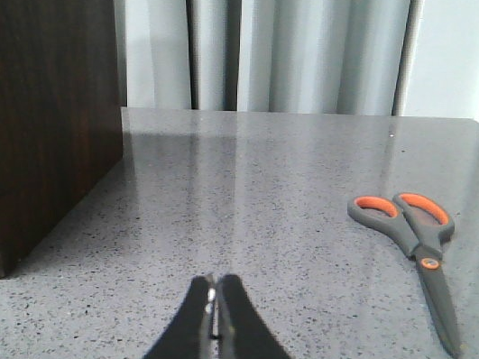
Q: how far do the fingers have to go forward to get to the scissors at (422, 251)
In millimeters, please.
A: 176 millimeters
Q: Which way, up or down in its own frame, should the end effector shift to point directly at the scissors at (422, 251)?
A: down
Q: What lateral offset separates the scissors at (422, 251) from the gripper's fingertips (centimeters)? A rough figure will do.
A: right: 15 centimeters
